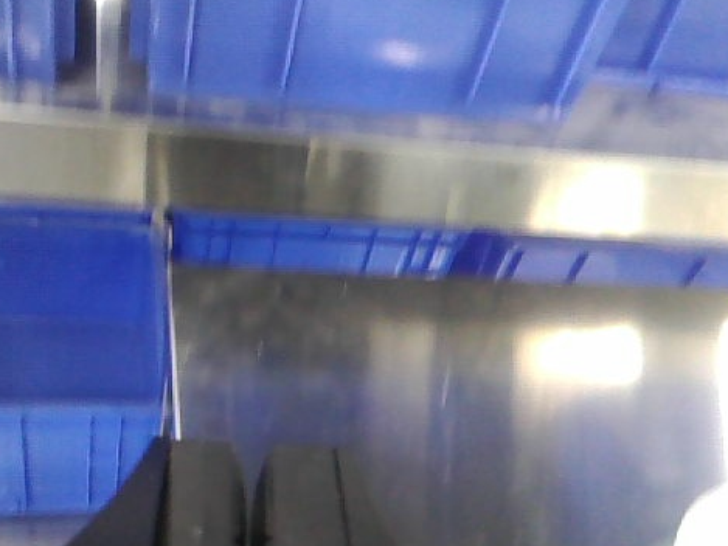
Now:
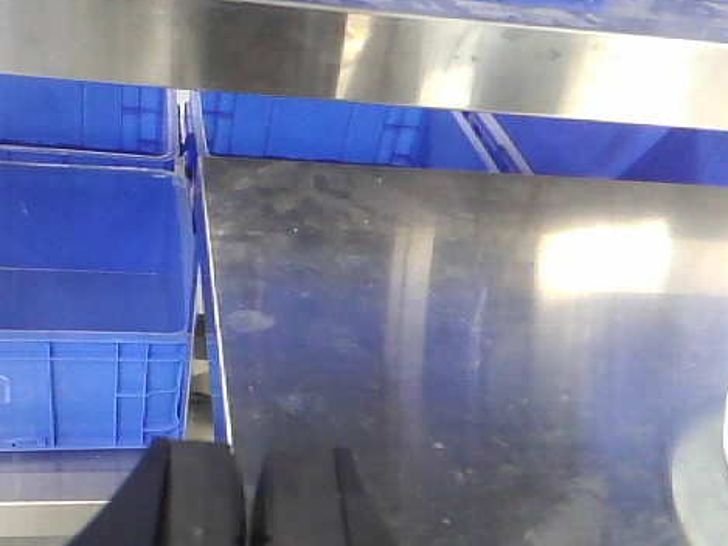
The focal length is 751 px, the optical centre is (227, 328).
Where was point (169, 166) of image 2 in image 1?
[146, 221]
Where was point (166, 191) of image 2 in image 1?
[143, 247]
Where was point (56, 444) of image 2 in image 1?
[29, 507]
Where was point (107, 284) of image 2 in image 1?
[83, 334]
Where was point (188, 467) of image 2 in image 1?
on the gripper
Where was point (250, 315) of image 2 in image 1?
hidden
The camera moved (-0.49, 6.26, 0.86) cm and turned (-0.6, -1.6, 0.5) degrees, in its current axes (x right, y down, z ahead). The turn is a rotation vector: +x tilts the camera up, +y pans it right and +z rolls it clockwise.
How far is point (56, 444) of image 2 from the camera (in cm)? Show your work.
Match in image 1: (29, 507)
Lens distortion: small
With the camera's turn undone = (29, 507) rotated by (0.6, 1.6, -0.5) degrees = (53, 499)
Parallax in y = 499 - 444 = 55 px
Pixels from centre = 499 - 328 = 171 px
Depth = (focal length × move down - pixels from centre × move ahead) / parallax = (751 × 6.26 - 171 × 0.86) / 55 = (4701.26 - 147.06) / 55 = 4554.2 / 55 = 82.8 cm
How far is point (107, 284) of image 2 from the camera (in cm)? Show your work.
Match in image 1: (83, 334)
Lens distortion: small
With the camera's turn undone = (83, 334) rotated by (0.6, 1.6, -0.5) degrees = (105, 327)
Parallax in y = 327 - 284 = 43 px
Pixels from centre = 327 - 328 = -1 px
Depth = (focal length × move down - pixels from centre × move ahead) / parallax = (751 × 6.26 - (-1) × 0.86) / 43 = (4701.26 - (-0.86)) / 43 = 4702.12 / 43 = 109.4 cm
